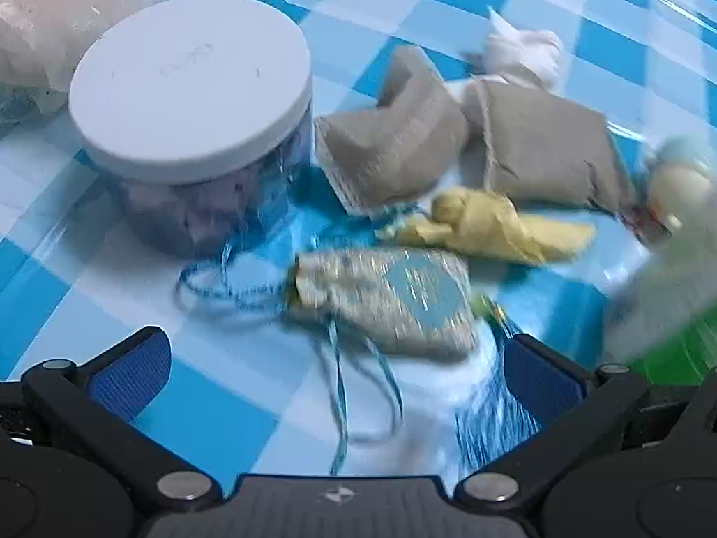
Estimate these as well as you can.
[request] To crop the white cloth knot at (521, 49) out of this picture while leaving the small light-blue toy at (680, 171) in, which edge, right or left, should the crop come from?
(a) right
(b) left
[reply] b
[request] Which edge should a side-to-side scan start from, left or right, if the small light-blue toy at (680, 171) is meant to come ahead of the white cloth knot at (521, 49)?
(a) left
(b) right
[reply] b
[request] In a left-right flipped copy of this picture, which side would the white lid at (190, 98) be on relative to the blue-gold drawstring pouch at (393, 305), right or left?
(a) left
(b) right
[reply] b
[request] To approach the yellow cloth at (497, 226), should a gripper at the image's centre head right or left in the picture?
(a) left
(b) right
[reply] b
